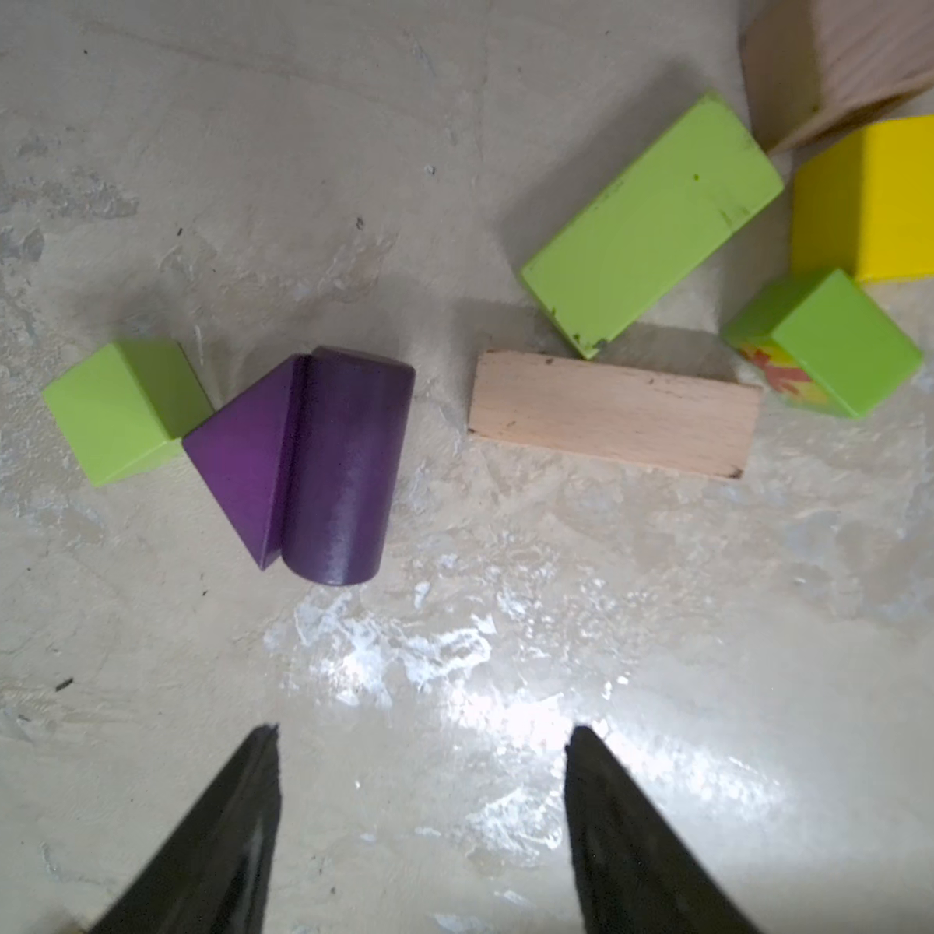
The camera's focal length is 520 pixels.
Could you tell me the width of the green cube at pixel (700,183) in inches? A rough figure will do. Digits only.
1
